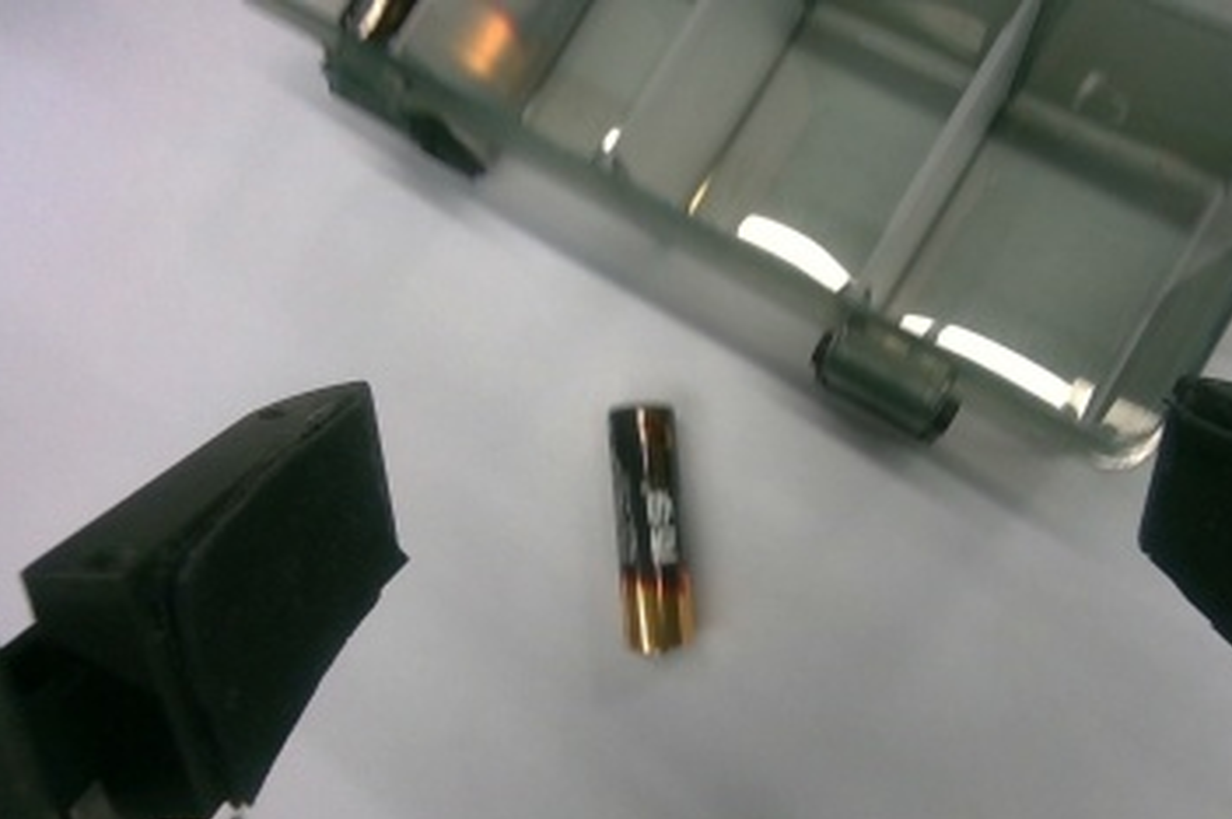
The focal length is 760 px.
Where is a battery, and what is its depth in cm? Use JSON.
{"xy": [642, 425], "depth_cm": 15.3}
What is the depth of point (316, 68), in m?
0.191
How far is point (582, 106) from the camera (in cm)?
17.5
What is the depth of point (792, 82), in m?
0.167
